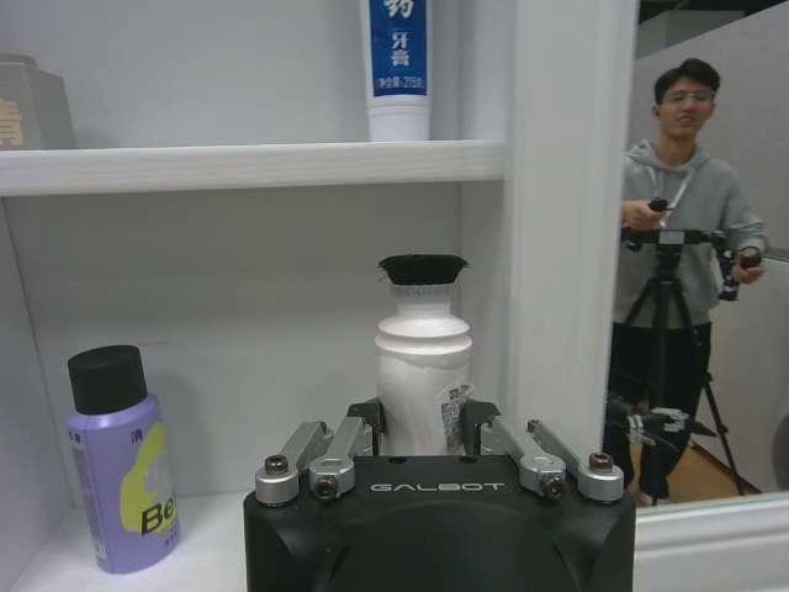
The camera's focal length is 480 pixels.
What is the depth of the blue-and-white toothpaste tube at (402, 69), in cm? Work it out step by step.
True span ~ 2.9 cm
Edges: (368, 71), (428, 69)
Apparent span = sqrt((428 - 368)**2 + (71 - 69)**2) = 60 px
Depth = focal length * true span / apparent span = 480 * 2.9 / 60 = 23.2 cm
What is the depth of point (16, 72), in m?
0.189
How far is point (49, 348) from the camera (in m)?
0.283
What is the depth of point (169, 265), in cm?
27.9
